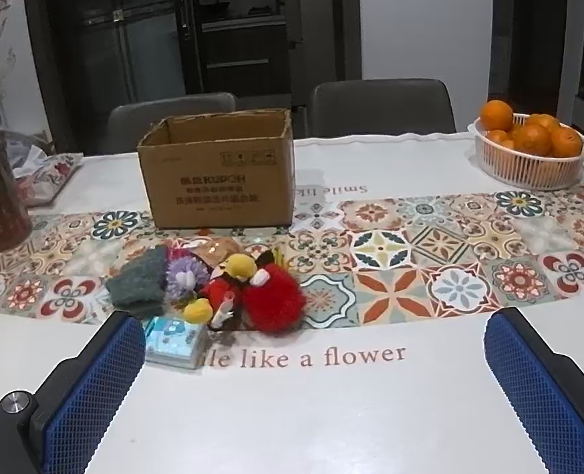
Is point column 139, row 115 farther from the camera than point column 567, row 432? yes
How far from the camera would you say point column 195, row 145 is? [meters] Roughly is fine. 0.59 m
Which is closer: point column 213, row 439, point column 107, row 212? point column 213, row 439
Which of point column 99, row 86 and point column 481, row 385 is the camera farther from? point column 99, row 86
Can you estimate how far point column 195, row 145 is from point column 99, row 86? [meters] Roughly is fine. 1.62 m
